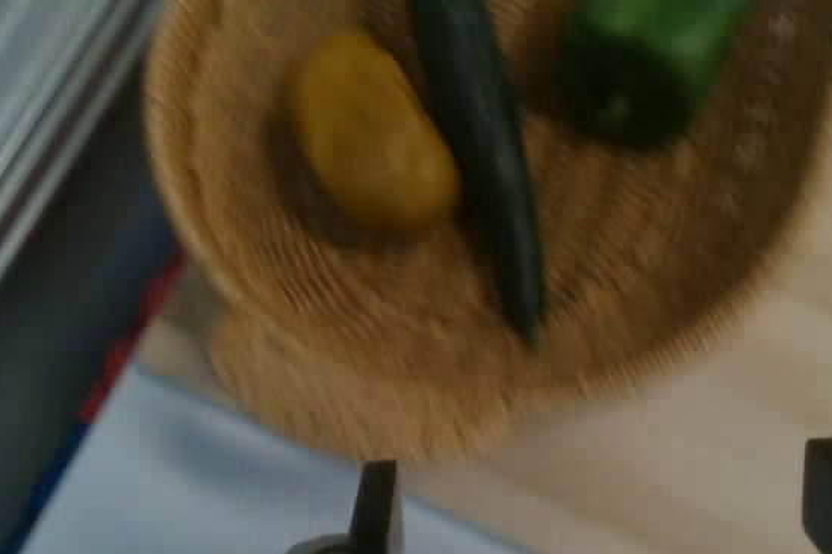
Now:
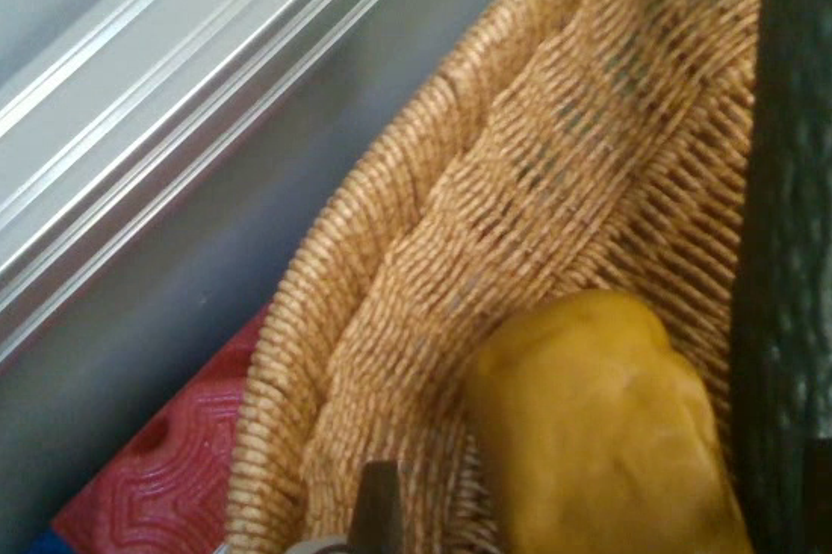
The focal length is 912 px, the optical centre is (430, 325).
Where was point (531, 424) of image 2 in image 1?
[307, 104]
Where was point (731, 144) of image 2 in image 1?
out of view
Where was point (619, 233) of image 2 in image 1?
[355, 16]
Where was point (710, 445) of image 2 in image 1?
[402, 87]
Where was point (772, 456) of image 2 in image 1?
[440, 88]
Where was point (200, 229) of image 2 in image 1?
[118, 154]
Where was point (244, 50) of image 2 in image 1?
[109, 1]
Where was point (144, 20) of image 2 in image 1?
out of view
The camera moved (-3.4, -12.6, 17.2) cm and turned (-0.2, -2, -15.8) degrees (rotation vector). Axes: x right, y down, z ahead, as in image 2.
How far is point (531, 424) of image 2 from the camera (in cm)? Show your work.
Same point in image 1: (307, 104)
Lens distortion: small
Without the rotation = (307, 104) rotated by (0.2, 2, 15.8) degrees = (404, 81)
Disparity in y = 81 - 424 = -343 px
Pixels from centre = 81 - 325 = -244 px
Depth = (focal length * move down - pixels from centre * move ahead) / disparity = (912 * (-12.6) - (-244) * 17.2) / (-343) = (-11491.2 - (-4196.8)) / (-343) = -7294.4 / (-343) = 21.3 cm
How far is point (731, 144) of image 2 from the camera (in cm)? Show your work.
Same point in image 1: out of view, so can't triangulate
Depth by eye: about 27.7 cm
